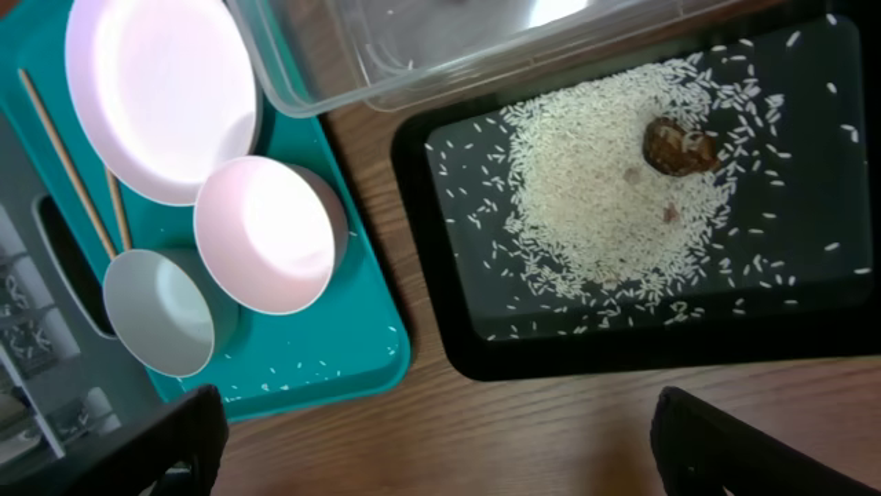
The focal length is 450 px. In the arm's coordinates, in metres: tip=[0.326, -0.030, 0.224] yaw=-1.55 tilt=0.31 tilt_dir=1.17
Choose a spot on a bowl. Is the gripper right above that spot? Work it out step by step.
Bowl: at (270, 222)
Where the gripper would land: (533, 203)
Offset right in the picture ≈ -0.206 m
Offset up in the picture ≈ -0.029 m
Picture right, in the arm's axes = (cos(yaw), sin(yaw)) = (cos(-1.55), sin(-1.55)) = (0.021, -1.000)
Picture up, in the arm's axes = (-sin(yaw), cos(yaw)) = (1.000, 0.021)
Move = offset right · picture right + offset up · picture up = -0.206 · (0.021, -1.000) + (-0.029) · (1.000, 0.021) = (-0.033, 0.205) m
Goal = tip + move = (0.326, -0.030) + (-0.033, 0.205) = (0.293, 0.175) m
Distance to move = √((-0.033)² + 0.205²) = 0.208 m
Lined up (within 0.02 m)? 0.208 ≥ 0.02, so no
